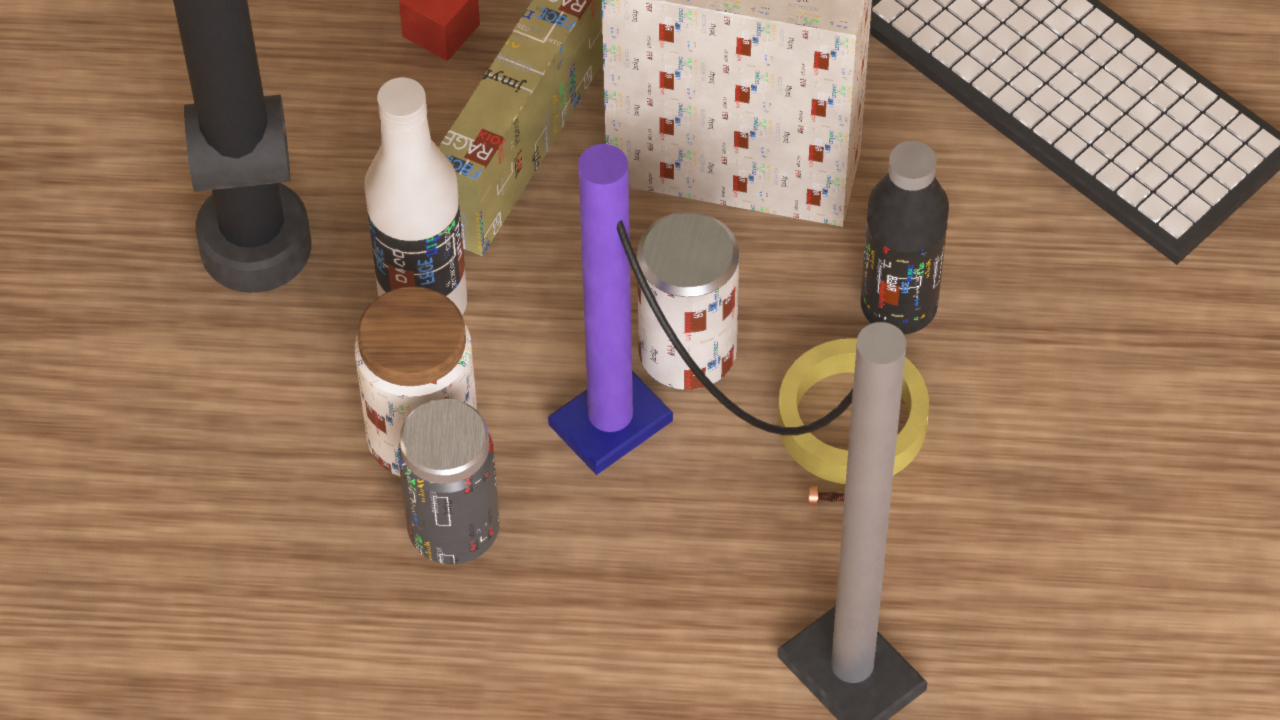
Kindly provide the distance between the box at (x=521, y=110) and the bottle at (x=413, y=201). ~0.15m.
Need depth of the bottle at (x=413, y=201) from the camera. ~2.30m.
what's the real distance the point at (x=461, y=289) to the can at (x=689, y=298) ~0.19m.
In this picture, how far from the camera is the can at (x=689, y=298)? ~2.30m.
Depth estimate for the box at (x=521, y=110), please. ~2.41m.
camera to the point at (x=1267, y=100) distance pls ~2.52m.
